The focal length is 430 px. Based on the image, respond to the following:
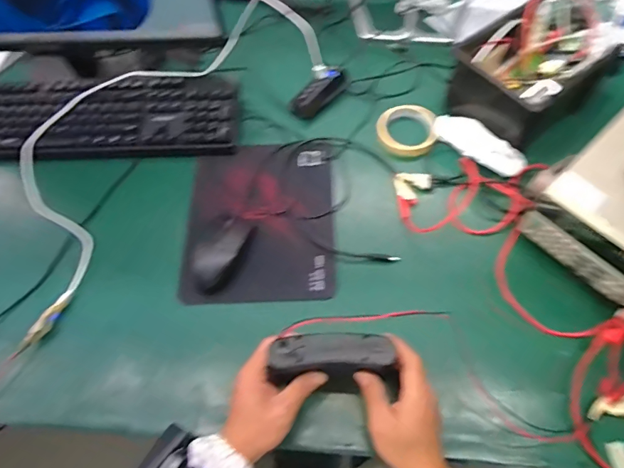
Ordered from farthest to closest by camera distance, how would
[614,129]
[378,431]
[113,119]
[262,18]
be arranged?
[262,18] > [113,119] > [614,129] > [378,431]

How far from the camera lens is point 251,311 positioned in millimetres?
562

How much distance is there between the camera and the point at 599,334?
489 millimetres

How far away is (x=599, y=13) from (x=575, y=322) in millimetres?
533

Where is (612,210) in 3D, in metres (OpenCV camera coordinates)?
(0.351, -0.028, 0.484)

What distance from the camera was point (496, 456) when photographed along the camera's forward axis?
0.467 meters

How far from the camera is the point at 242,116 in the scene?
26.96 inches

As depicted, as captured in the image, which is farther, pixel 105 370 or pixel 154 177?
pixel 154 177

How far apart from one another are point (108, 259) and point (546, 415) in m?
0.596

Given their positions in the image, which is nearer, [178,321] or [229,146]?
[178,321]

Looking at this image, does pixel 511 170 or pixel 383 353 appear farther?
pixel 511 170

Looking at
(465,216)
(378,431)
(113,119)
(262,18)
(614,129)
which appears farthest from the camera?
(262,18)

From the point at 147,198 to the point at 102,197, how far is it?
0.233 feet

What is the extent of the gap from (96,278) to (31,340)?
0.339 ft

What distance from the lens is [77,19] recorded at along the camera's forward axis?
2.063 feet

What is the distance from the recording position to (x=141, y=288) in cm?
59.7

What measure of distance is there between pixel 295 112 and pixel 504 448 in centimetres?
55.5

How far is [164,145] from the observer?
68.3 centimetres

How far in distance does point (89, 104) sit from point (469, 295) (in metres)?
0.655

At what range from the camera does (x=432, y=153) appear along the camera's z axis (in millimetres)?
658

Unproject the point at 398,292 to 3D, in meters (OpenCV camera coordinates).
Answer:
(0.115, 0.078, 0.564)

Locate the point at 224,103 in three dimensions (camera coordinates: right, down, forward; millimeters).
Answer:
(-137, -206, 685)

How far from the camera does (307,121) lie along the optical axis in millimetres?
712
